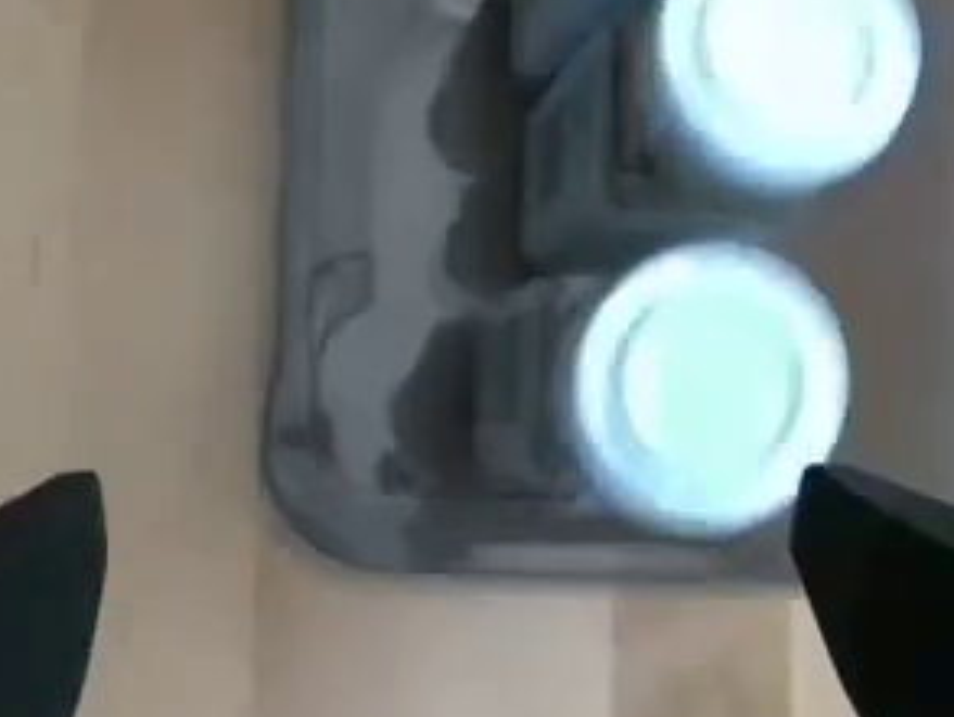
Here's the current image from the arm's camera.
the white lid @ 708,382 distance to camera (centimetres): 17.1
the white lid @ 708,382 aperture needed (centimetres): 4.6
